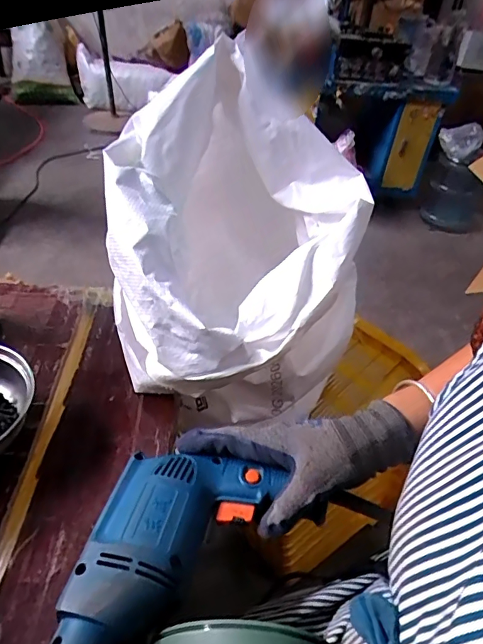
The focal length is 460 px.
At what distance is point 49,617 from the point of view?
0.35 metres

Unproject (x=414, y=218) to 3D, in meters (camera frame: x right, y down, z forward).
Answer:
(0.938, -0.560, 2.490)

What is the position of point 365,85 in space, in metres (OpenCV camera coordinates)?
(0.539, -1.031, 2.009)

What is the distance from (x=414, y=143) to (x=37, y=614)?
2400 mm

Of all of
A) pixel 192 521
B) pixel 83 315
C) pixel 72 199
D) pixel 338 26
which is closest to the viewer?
pixel 192 521

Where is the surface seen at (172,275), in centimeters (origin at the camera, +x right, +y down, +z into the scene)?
(-6.7, -4.5, 44.4)

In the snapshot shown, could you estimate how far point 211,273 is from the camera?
0.66 meters

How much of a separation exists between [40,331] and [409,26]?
2.50 meters

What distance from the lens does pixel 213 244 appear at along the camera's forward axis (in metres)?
0.64

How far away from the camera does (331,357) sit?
0.58 meters

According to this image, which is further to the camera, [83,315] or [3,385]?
[83,315]

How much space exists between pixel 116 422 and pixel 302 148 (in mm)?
381

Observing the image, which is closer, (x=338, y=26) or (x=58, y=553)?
(x=58, y=553)

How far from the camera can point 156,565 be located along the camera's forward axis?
324 mm

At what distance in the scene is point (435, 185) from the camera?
8.200 feet

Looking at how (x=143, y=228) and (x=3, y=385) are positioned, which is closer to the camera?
(x=143, y=228)

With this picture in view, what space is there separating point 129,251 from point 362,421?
0.835ft

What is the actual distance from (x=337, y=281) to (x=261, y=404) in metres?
0.19

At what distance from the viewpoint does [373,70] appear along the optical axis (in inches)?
77.98

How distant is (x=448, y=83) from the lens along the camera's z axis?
2.15 m

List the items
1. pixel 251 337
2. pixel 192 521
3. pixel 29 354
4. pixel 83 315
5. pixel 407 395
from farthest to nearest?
pixel 83 315
pixel 29 354
pixel 251 337
pixel 407 395
pixel 192 521

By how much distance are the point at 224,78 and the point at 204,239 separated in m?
0.20

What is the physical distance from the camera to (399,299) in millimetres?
1925
